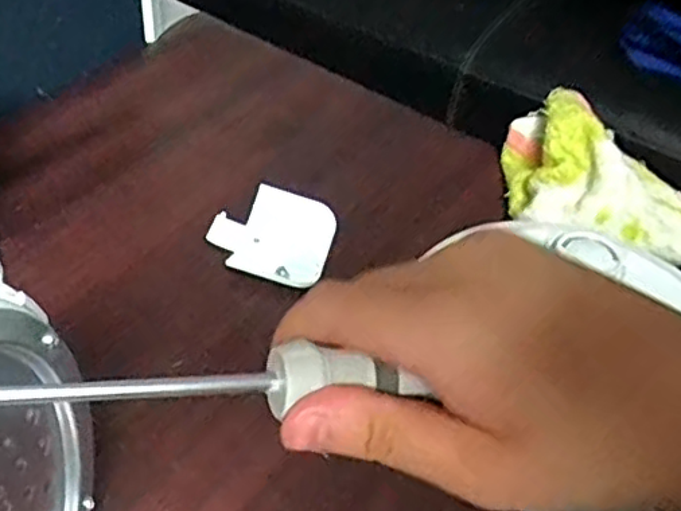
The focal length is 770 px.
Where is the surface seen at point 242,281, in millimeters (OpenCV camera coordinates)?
(-62, 16, 485)

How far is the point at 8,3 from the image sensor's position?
1.937ft

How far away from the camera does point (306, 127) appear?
0.602 meters

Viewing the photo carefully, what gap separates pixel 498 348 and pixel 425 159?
1.303ft

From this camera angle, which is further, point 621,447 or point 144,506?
point 144,506

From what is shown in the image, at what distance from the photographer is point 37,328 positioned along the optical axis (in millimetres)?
269

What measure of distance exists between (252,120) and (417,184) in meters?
0.155

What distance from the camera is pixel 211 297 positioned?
0.482m

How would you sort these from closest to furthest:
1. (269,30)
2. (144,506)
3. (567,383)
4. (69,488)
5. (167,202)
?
(567,383) → (69,488) → (144,506) → (167,202) → (269,30)

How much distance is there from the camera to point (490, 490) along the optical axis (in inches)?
7.83

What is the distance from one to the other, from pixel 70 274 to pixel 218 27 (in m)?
0.330

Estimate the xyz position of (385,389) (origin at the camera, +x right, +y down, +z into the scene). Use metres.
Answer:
(0.012, 0.037, 0.217)

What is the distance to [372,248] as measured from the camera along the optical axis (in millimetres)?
517

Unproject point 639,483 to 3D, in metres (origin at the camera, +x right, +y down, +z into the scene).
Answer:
(0.072, 0.055, 0.195)

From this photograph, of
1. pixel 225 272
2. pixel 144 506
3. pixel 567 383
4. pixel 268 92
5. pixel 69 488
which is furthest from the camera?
pixel 268 92

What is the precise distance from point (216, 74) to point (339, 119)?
13.9 cm

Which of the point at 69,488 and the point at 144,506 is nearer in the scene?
the point at 69,488

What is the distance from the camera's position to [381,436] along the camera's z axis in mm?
203

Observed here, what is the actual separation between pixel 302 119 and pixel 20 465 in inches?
15.40

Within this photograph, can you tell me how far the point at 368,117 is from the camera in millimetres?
606

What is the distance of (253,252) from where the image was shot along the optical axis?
0.505 metres

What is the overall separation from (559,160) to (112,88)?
376mm

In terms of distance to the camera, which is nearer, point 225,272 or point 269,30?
point 225,272
